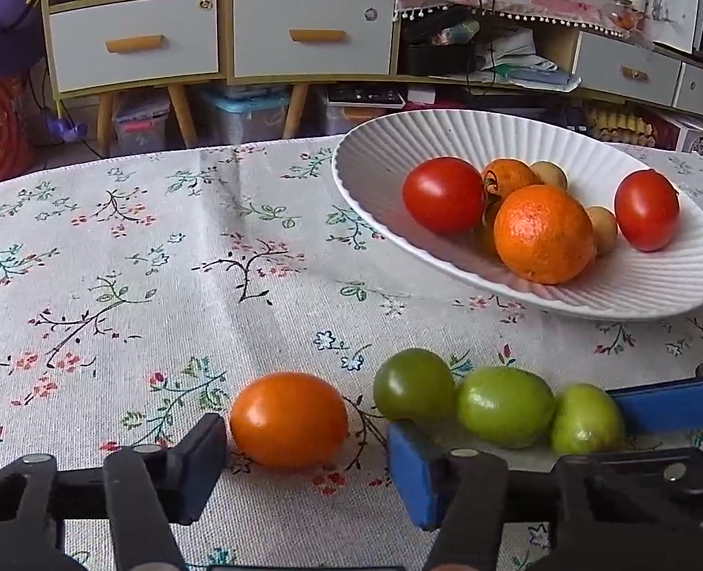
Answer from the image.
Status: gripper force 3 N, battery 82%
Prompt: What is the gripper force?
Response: 3 N

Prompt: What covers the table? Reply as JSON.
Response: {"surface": "floral tablecloth"}

Prompt: The surface at (607, 53): less than 500mm from camera? Format: JSON
Response: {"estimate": false}

Prompt: Which of these two is further from the camera: the surface at (261, 408), the floral tablecloth at (102, 281)? Format: JSON
Response: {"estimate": "floral tablecloth at (102, 281)"}

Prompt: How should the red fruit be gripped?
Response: Close the jaws gently around its sides so its smooth skin isn't bruised or split.

Prompt: More than 420mm between the camera and the surface at (149, 97)? Format: JSON
Response: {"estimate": true}

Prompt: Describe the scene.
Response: A gripper with dark and blue jaws reaches over a table where an orange fruit and three green ones lie in a row. Behind them, a white ribbed dish holds red, orange and tan fruits. Cabinets with pale drawers and storage boxes stand in the background.

Prompt: depth from camera for the orange tomato at (287, 419)
[mm] Format: JSON
Response: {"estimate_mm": 142}

